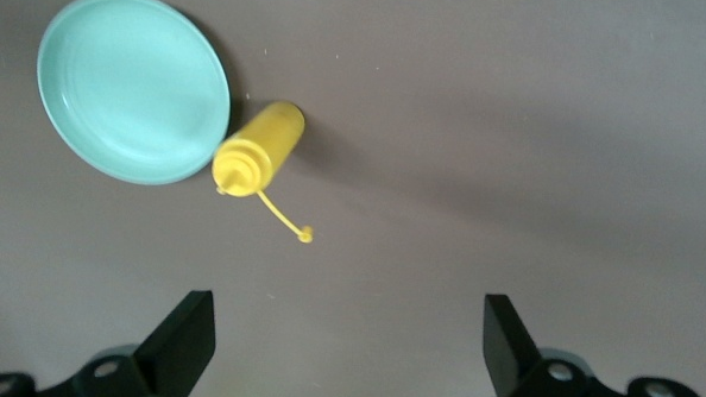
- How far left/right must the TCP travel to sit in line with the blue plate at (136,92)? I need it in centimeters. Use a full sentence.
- To be in line with the blue plate at (136,92), the fingertips should slide 24.9 centimeters to the left.
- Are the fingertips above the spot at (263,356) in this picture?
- Yes.
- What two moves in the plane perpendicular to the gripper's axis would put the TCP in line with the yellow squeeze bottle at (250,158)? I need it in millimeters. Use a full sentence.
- The in-plane displacement from the gripper axis to the yellow squeeze bottle at (250,158) amounts to 89 millimeters to the left and 21 millimeters up.
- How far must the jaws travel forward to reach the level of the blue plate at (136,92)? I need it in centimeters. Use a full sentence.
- In the gripper's forward direction, the gap from the tips to the blue plate at (136,92) measures 33.6 centimeters.
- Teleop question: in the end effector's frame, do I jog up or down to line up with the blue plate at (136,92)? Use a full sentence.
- In the tool frame, the vertical direction toward the blue plate at (136,92) is up.
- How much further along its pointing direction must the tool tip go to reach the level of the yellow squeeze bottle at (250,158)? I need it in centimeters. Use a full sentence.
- In the pointing direction, the distance still to close between the jaws and the yellow squeeze bottle at (250,158) is 19.1 centimeters.
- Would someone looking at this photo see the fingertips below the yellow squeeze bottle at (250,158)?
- Yes.
